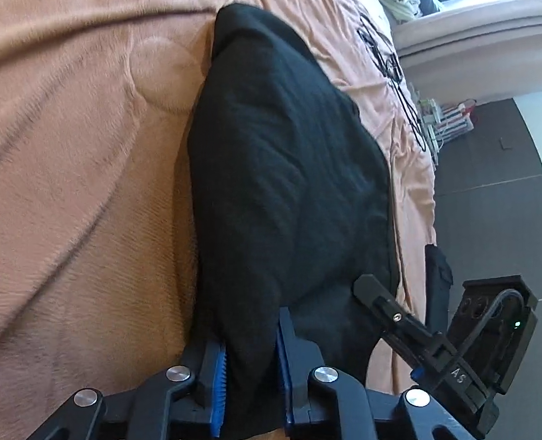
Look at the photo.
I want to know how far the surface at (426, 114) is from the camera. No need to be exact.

144 cm

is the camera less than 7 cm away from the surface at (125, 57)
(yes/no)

No

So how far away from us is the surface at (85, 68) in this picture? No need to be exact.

10 cm

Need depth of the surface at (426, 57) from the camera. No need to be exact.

133 cm

